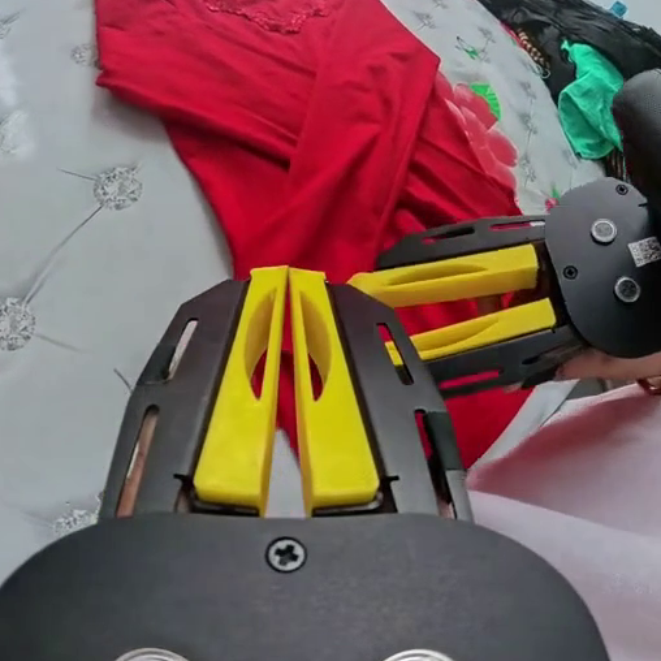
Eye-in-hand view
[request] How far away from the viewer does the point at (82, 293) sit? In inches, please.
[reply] 7.0 in.
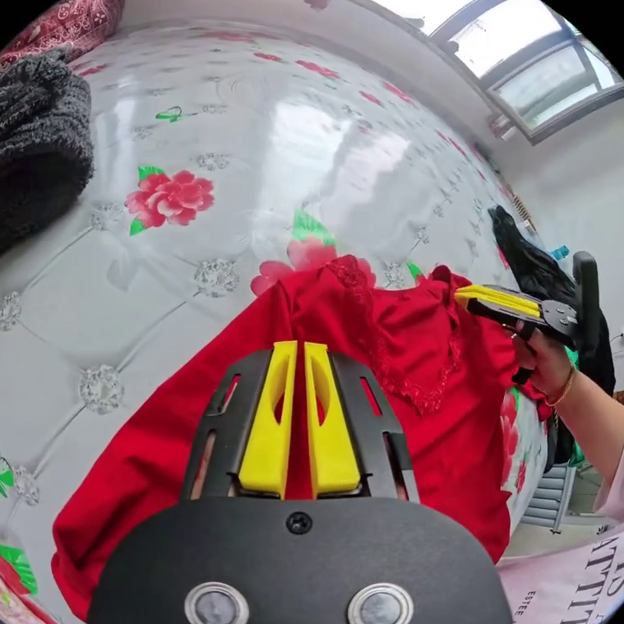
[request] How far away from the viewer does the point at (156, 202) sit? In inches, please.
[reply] 6.0 in.
